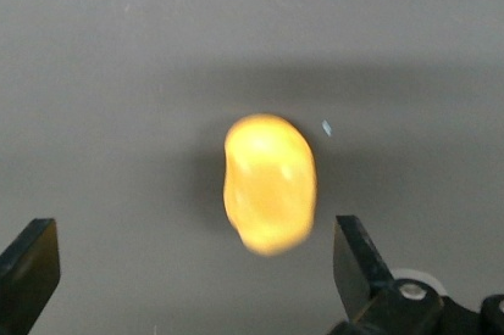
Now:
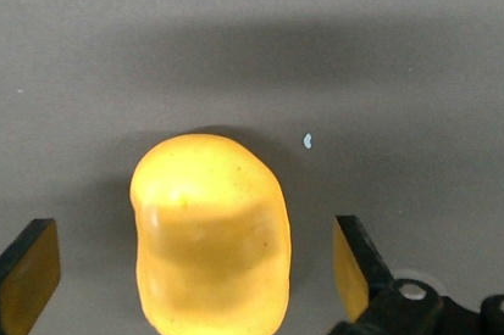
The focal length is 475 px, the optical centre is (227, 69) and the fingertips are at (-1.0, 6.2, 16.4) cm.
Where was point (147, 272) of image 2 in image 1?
[234, 189]
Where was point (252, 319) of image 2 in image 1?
[291, 222]
